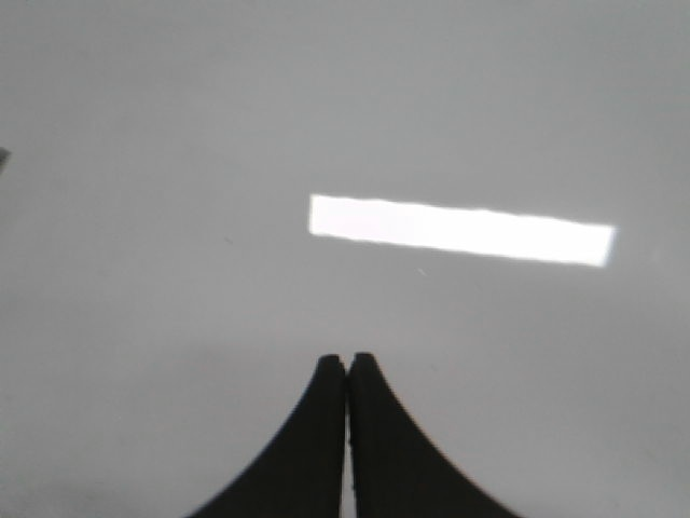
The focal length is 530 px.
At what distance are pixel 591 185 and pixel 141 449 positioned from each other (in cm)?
21.3

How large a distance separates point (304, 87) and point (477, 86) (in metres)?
0.084

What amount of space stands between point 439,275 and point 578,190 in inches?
2.95

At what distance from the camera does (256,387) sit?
0.203 m

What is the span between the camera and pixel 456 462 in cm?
19.2

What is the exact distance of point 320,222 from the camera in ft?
0.752

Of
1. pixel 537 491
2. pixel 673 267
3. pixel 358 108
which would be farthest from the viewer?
pixel 358 108

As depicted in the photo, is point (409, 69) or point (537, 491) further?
point (409, 69)

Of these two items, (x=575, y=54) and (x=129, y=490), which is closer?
(x=129, y=490)

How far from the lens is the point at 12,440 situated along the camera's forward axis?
196 millimetres

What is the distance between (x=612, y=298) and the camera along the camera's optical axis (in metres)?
0.213

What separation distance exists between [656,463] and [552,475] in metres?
0.037

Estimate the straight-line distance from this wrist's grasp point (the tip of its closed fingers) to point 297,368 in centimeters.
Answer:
9.2

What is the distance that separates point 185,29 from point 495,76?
0.160 m

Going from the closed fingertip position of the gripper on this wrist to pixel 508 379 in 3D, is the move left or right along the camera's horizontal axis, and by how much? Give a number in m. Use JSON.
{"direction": "right", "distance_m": 0.060}

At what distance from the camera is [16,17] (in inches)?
11.25

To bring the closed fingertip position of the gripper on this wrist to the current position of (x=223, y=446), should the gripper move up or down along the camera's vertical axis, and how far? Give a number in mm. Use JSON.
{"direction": "down", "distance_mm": 41}

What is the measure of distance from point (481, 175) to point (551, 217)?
0.035 m

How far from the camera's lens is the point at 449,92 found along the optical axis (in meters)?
0.257

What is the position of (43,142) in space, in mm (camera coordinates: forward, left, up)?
(250, 143, 49)

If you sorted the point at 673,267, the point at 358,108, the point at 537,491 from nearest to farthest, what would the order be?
1. the point at 537,491
2. the point at 673,267
3. the point at 358,108

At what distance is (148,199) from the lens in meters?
0.235

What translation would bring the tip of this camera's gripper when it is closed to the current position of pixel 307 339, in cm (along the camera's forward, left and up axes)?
(9.2, 1.7, -0.5)

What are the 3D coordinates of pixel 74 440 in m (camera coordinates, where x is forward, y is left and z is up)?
(0.196, 0.101, -0.071)

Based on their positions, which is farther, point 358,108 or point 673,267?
point 358,108

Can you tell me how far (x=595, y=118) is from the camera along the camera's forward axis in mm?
250

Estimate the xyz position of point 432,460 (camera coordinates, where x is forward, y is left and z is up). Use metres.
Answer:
(0.073, -0.012, -0.029)
